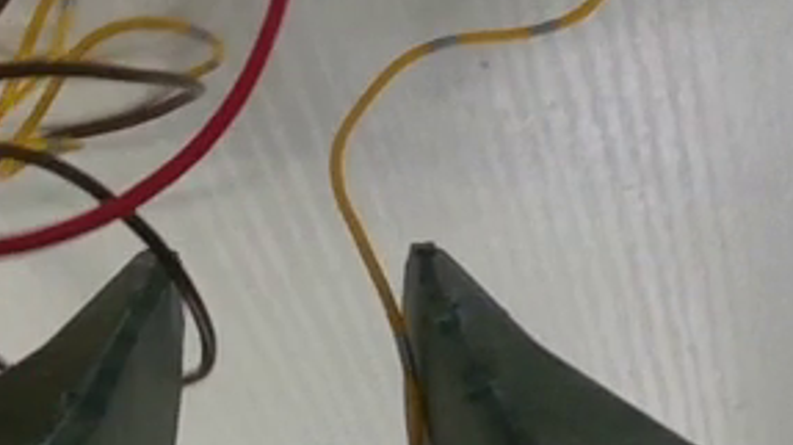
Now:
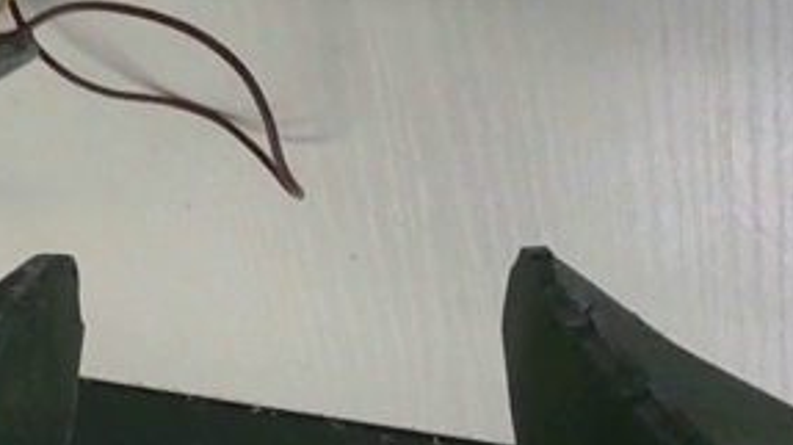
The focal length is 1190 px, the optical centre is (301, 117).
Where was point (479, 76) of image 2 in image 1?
[282, 419]
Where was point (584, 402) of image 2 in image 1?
on the gripper
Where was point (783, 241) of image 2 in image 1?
out of view
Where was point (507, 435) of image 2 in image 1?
out of view
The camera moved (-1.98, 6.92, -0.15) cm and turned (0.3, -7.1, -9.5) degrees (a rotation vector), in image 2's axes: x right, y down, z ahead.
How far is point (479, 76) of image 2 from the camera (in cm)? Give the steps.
Same point in image 1: (282, 419)
Lens distortion: small
Corrected for the turn = (282, 419) rotated by (-0.3, 7.1, 9.5) degrees = (379, 431)
Parallax in y = 431 - 76 = 355 px
Pixels from centre = 431 - 117 = 314 px
Depth = (focal length * move down - pixels from centre * move ahead) / parallax = (1190 * 6.92 - 314 * (-0.15)) / 355 = (8234.8 - (-47.1)) / 355 = 8281.9 / 355 = 23.3 cm
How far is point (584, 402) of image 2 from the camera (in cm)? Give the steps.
Same point in image 1: it moves with the camera, so can't triangulate
Depth: about 10.5 cm
